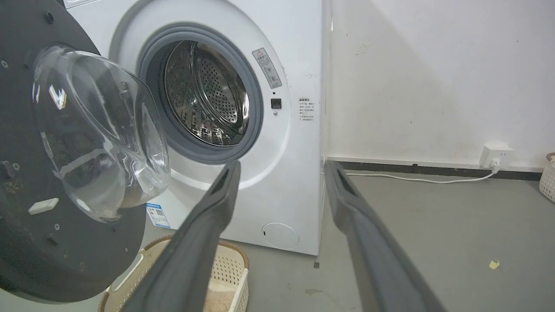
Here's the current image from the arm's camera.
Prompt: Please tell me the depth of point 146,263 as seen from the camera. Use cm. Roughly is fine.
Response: 54 cm

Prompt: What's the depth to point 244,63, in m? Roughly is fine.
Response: 0.44 m

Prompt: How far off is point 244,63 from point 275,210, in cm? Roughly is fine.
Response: 38 cm

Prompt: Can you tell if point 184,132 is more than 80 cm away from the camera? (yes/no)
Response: no

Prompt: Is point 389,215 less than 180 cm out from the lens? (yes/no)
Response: yes

